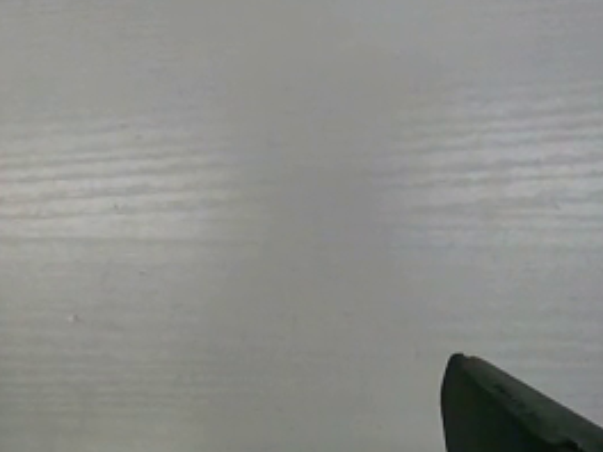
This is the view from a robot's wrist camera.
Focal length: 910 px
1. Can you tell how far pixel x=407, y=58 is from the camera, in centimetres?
Estimated at 28.2 centimetres.
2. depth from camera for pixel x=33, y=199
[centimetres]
About 28.5 centimetres from the camera.
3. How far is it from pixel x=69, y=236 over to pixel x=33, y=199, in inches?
About 0.7 inches, straight-line.
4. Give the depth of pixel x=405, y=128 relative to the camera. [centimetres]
Close to 28.1 centimetres.
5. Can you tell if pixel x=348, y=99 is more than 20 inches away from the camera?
no
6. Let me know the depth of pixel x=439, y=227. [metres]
It's roughly 0.278 metres from the lens.
